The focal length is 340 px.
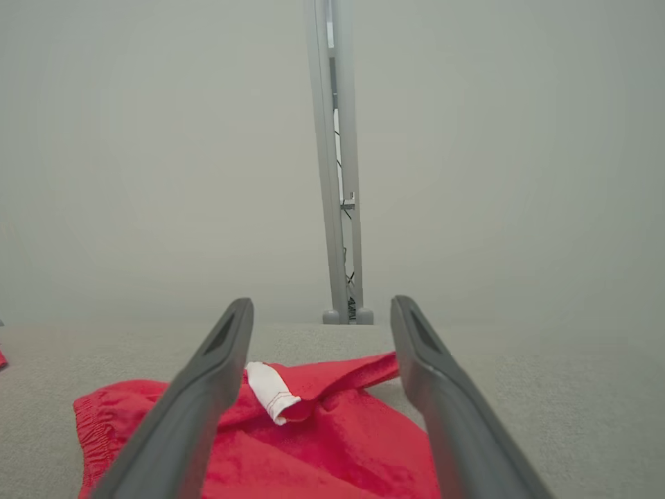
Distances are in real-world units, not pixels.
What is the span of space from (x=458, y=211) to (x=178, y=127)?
22.05 inches

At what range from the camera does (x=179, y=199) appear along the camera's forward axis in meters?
0.705

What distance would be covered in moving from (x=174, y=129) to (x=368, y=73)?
378 millimetres

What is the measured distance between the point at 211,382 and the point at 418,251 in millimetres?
660

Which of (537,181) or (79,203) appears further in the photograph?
(79,203)

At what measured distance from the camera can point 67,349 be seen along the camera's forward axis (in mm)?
433

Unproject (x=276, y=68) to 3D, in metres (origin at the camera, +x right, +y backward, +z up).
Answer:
(-0.099, -0.619, 0.318)

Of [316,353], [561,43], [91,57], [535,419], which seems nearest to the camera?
[535,419]

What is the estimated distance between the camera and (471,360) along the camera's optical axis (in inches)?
14.32

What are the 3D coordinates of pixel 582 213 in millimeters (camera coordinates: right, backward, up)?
(453, -635, 65)

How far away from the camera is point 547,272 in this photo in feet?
2.219

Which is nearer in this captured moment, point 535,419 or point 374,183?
point 535,419

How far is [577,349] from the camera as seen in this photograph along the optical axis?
1.248 feet

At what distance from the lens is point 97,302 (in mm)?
804

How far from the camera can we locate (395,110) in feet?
2.063

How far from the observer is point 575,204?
633mm

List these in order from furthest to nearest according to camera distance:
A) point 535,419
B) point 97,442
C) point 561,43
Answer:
point 561,43 → point 535,419 → point 97,442

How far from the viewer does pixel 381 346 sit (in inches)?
15.68

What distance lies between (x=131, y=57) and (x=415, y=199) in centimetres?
58.9

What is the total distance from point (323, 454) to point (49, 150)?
0.832m

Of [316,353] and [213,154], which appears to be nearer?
[316,353]

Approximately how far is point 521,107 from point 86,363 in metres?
0.757

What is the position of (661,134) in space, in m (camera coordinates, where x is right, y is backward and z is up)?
(0.545, -0.580, 0.190)
